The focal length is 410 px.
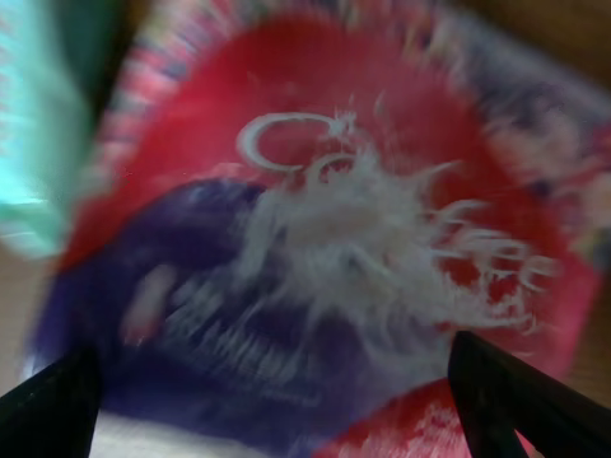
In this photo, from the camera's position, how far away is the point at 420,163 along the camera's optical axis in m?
0.100

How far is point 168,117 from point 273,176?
26 millimetres

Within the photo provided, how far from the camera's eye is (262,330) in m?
0.090

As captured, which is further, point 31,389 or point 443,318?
point 443,318

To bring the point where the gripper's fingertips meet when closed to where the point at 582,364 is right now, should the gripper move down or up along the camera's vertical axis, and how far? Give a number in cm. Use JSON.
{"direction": "down", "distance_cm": 2.1}

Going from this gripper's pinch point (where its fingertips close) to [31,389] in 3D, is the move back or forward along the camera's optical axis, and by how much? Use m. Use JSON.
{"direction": "back", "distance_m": 0.026}

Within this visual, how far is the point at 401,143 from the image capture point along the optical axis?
0.098 meters

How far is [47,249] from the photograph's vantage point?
0.098 metres

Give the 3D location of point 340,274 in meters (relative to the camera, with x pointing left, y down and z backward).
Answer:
(-0.008, 0.010, -0.095)

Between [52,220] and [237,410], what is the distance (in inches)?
2.51

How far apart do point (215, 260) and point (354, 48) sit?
5.7cm

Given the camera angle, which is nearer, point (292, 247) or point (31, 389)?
point (31, 389)

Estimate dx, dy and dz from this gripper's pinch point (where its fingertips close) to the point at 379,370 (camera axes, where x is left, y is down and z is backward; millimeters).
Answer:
(-27, -2, -2)

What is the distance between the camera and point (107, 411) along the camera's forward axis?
8.6 centimetres

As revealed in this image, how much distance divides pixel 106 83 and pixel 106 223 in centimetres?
7.1

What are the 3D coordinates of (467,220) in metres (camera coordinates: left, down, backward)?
(-0.038, -0.002, -0.102)

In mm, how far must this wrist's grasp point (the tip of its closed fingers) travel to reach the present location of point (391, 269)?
39

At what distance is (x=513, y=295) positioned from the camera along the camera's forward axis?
0.105 meters

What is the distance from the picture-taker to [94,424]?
3.45 inches

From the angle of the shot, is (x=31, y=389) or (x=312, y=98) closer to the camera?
(x=31, y=389)

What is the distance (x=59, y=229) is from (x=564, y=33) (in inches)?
7.60

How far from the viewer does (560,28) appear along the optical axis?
0.170 metres

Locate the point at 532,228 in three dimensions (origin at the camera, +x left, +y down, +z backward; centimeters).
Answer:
(-5.5, 0.0, -10.7)

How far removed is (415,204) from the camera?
99mm
